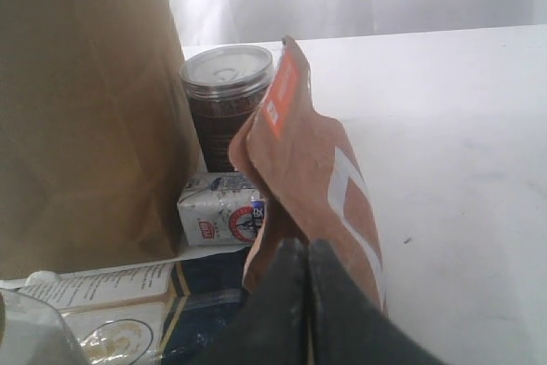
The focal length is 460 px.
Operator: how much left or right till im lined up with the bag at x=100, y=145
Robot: 12.6 cm left or so.
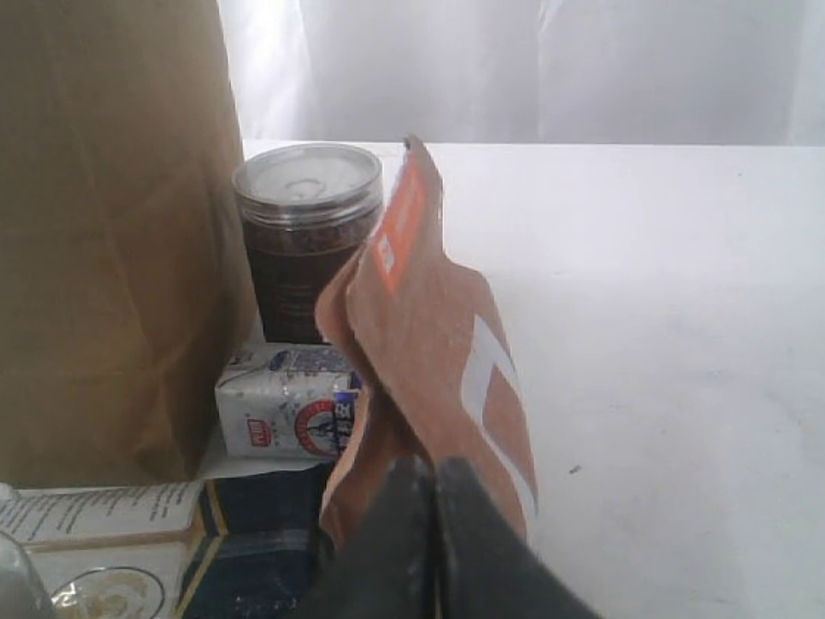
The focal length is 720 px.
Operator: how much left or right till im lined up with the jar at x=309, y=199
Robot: 5.0 cm left or so.
